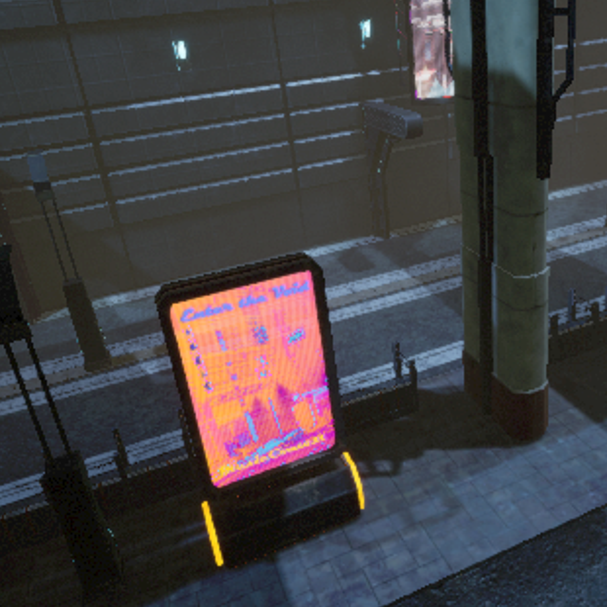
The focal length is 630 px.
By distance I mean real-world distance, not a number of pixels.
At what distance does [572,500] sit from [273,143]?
14967 millimetres

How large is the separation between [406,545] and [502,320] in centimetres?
430

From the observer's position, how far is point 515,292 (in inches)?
423

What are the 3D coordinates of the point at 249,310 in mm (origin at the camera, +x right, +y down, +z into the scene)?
(-1478, 159, 19360)

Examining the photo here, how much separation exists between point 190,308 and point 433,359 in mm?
8229

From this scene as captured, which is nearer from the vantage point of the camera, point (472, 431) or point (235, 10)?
point (472, 431)

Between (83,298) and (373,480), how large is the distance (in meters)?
8.87

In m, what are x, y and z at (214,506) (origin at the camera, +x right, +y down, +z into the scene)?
(-1.37, 3.31, 10.86)

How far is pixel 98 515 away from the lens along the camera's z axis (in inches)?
403

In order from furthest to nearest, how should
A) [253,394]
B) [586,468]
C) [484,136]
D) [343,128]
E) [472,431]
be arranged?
[343,128] > [253,394] > [472,431] > [586,468] > [484,136]

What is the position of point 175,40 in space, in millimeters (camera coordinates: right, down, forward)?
(-3754, -8036, 19298)

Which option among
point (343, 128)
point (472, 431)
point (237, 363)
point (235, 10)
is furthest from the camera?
point (343, 128)

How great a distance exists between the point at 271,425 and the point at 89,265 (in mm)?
10279

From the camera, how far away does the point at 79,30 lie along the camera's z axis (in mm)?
18572

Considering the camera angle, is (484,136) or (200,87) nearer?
(484,136)

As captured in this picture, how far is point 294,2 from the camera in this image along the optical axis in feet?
64.2

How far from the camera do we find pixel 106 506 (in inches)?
483

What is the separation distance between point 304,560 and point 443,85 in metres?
17.7

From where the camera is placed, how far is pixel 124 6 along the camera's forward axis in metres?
18.4

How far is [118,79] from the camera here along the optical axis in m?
19.3

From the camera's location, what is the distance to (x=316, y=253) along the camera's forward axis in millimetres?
22726

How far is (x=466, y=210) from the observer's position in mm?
11722

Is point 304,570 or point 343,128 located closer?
point 304,570
